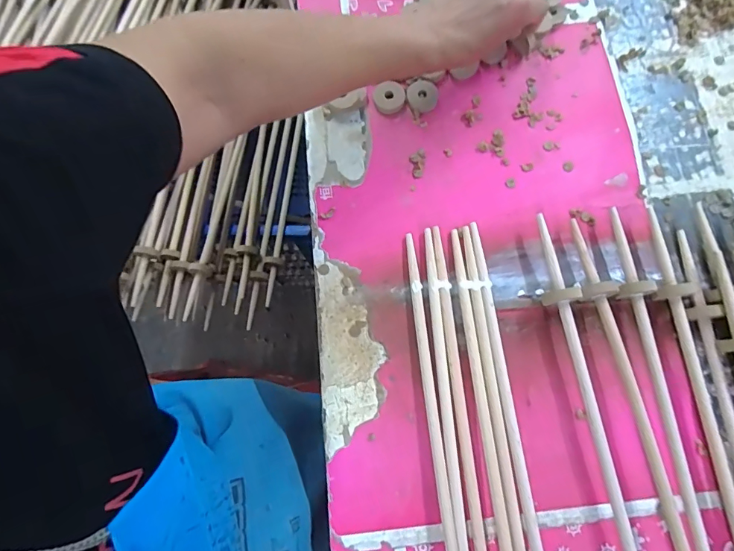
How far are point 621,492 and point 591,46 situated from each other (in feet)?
1.525

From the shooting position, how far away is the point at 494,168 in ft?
1.461

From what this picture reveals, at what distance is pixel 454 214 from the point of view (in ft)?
1.421

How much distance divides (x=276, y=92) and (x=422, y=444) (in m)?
0.314

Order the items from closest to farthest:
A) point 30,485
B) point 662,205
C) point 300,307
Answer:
point 30,485 < point 662,205 < point 300,307

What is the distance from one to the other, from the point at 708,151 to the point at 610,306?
0.209 meters

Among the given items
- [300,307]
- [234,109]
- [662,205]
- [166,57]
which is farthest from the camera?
[300,307]

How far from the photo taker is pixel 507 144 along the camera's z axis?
1.466 feet

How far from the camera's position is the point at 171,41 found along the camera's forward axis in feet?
0.853

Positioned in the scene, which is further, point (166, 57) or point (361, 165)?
point (361, 165)

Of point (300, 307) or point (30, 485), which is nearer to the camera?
point (30, 485)

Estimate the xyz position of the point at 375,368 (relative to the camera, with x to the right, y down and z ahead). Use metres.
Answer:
(0.009, 0.088, 0.400)

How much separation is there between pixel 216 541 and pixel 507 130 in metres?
0.452

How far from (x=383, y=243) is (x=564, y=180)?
20.4cm

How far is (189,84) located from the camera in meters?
0.270

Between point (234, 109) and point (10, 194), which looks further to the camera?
point (234, 109)

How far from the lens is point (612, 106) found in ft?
1.495

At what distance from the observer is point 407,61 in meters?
0.374

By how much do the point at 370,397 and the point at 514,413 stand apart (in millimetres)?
132

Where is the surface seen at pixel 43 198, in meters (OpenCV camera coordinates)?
(-0.138, -0.033, 0.187)

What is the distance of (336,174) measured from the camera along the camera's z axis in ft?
1.474

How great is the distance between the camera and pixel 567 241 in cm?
42.4

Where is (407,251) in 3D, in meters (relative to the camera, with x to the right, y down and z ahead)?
(0.041, -0.024, 0.424)
